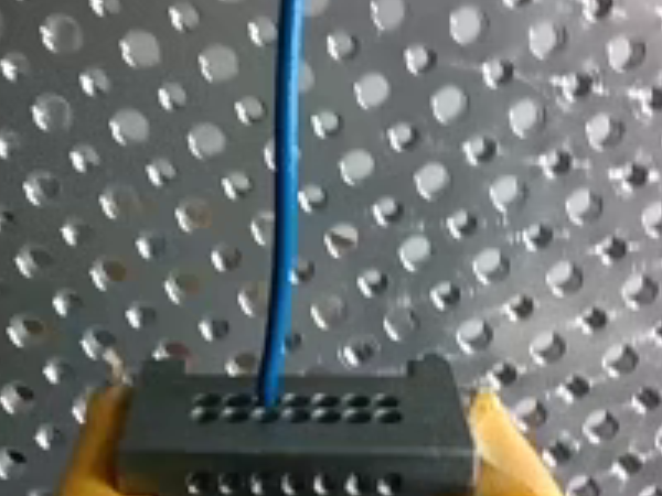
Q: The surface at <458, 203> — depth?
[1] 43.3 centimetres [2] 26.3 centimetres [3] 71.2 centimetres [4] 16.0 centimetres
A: [2] 26.3 centimetres
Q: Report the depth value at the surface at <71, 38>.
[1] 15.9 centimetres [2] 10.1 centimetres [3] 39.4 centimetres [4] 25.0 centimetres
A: [4] 25.0 centimetres
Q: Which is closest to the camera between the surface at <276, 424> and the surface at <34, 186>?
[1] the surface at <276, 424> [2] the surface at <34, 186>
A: [1] the surface at <276, 424>
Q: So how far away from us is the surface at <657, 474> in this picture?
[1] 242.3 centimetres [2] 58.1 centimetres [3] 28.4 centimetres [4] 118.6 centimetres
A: [3] 28.4 centimetres
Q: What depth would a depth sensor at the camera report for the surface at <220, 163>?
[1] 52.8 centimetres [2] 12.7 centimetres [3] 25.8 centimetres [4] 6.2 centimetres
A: [3] 25.8 centimetres
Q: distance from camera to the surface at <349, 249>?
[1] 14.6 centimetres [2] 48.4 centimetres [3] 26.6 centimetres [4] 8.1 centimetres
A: [3] 26.6 centimetres
